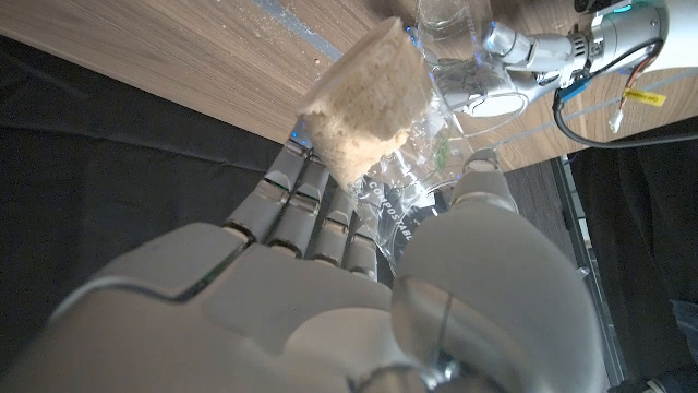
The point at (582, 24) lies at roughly 25 cm from the camera.
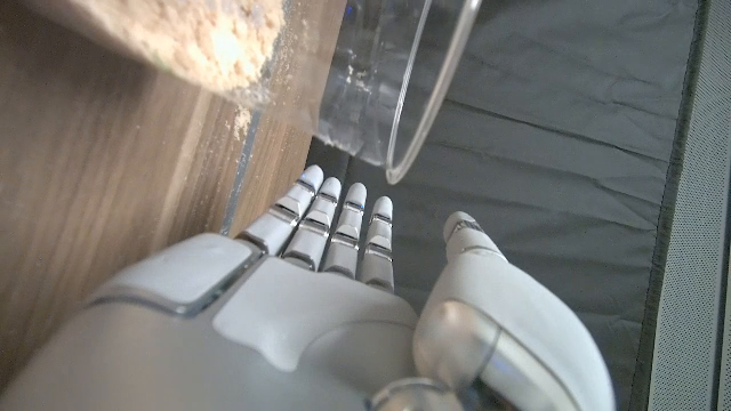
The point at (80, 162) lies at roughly 10 cm from the camera.
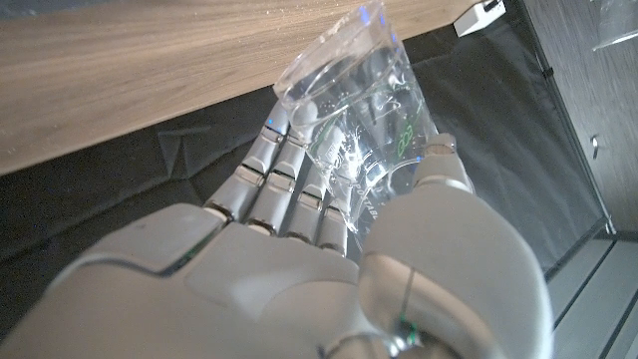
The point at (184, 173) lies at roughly 44 cm from the camera.
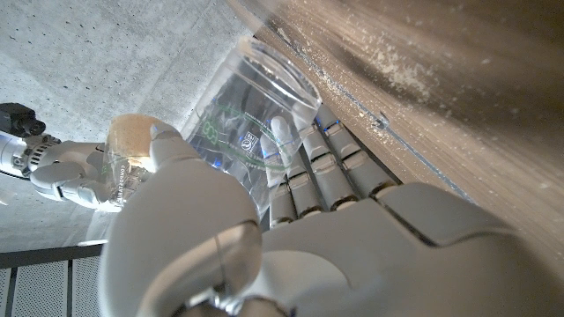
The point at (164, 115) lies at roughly 96 cm from the camera.
